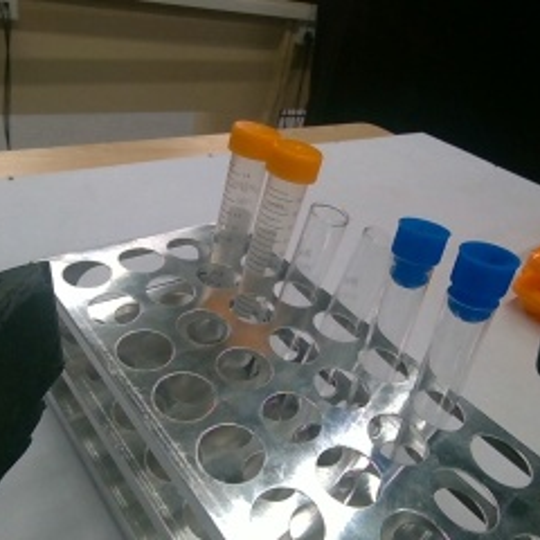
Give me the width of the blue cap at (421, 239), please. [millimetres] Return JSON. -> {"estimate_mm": 15}
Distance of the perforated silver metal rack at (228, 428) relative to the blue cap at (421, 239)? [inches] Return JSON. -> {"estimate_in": 3.2}
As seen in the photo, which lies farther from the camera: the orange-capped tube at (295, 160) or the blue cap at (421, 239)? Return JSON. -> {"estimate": "orange-capped tube"}
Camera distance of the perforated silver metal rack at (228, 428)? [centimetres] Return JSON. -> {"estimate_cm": 14.3}
